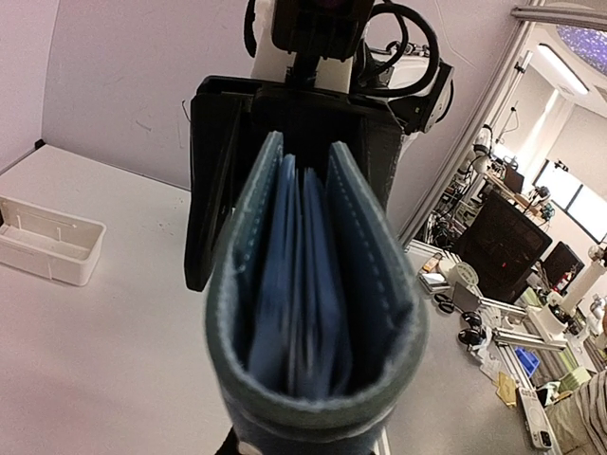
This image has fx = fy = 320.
Q1. Depth-wise, how much farther is the spot at pixel (504,148) than the spot at pixel (481,318)?
(A) 10031 mm (B) 3370 mm (C) 6973 mm (D) 4848 mm
A1. B

Q2. Depth-wise, how much farther is the spot at pixel (566,142) than the spot at pixel (175,242)?
(A) 1919 mm (B) 1144 mm (C) 3218 mm (D) 5397 mm
A2. C

Q3. Depth-wise, how much farther is the spot at pixel (554,391) than the spot at pixel (522,28)?
(A) 597 mm (B) 1024 mm
A3. B

Q4. the depth at the spot at pixel (80,289)?
(A) 411 mm (B) 241 mm
A4. A

